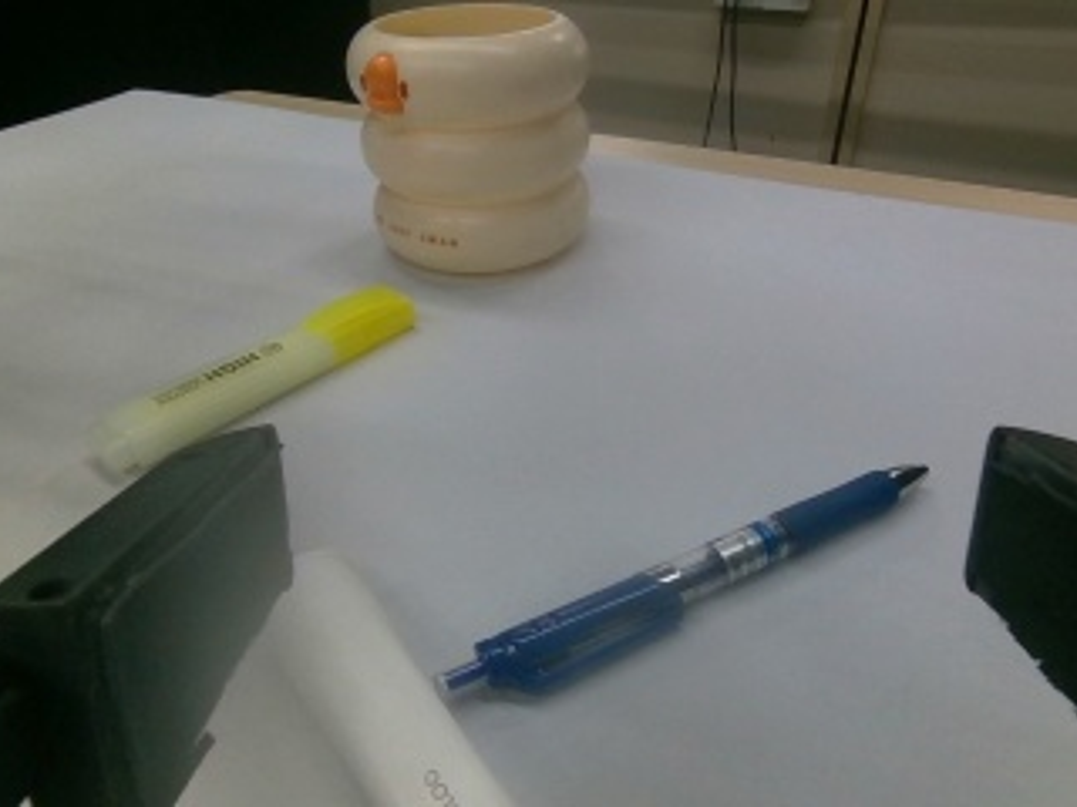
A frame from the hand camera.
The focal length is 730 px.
Prompt: What gripper opening do I need for the yellow highlighter at pixel (166, 418) in metres?
Response: around 0.019 meters

Prompt: How long is the yellow highlighter at pixel (166, 418) please in metres?
Response: around 0.119 meters

Prompt: What depth would a depth sensor at the camera report for the blue pen at pixel (563, 643) in metres?
Response: around 0.168 meters

